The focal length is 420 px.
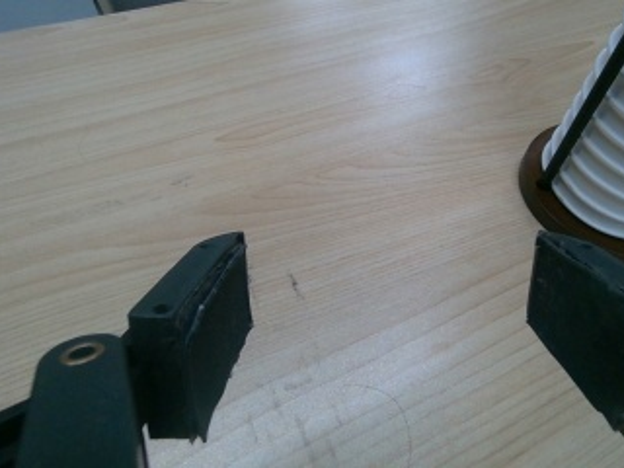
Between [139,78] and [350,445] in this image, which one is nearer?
[350,445]

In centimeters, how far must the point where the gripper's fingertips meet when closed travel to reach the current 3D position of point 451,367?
10.6

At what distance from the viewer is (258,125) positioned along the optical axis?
0.926 feet

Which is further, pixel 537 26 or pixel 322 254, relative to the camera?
pixel 537 26

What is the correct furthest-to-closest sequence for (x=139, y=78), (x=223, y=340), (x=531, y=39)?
(x=531, y=39)
(x=139, y=78)
(x=223, y=340)

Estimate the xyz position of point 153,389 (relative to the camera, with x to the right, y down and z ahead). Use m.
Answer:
(-0.026, 0.025, 0.070)

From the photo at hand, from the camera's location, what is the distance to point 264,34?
34.5 cm

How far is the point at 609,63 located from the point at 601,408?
159 mm

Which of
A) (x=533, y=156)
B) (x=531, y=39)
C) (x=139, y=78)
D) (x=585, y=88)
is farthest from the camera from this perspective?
(x=531, y=39)

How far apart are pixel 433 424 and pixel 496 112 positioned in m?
0.216

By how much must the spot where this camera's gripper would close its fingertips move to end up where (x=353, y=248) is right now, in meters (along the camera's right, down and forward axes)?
(0.004, 0.001, 0.116)

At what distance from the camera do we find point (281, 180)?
0.836 feet

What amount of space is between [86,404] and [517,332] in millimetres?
195

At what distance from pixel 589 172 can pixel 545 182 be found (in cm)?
2.9

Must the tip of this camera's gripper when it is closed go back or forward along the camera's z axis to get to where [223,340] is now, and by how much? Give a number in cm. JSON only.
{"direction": "back", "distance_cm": 2.6}

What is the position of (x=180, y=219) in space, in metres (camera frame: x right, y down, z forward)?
(-0.072, -0.008, 0.240)

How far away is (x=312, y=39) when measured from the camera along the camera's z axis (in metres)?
0.340

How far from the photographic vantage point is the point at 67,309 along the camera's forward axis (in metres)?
0.210

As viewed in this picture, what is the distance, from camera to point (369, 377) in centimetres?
18.9

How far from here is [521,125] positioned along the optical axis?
0.281 m

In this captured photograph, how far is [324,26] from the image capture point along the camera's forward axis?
351 mm

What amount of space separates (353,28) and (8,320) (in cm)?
31.1

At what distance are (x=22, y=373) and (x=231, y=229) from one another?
0.112 metres

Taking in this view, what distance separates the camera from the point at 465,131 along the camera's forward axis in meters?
0.278

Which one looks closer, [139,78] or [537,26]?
[139,78]

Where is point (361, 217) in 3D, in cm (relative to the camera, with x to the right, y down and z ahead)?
(2.9, -0.9, 23.9)

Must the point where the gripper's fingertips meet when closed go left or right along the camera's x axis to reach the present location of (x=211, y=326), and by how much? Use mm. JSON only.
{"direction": "left", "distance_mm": 37}
